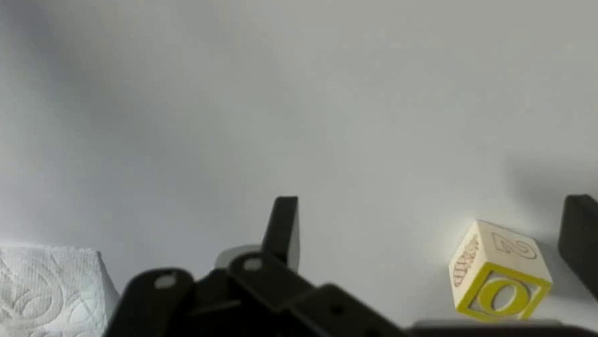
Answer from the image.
**Question:** Along the viewing direction, how far away is the spot at pixel (153, 297)?
**Answer:** Approx. 10.5 cm.

**Question:** Q: distance between the spot at pixel (65, 129) and the spot at pixel (153, 297)?
**Answer:** Approx. 15.1 cm.

**Question:** What's the distance to the spot at pixel (65, 129) from the camera position?
**Answer:** Approx. 22.9 cm.

**Question:** Is the spot at pixel (319, 94) more in the foreground than the spot at pixel (413, 250)? Answer yes or no.
**Answer:** Yes.

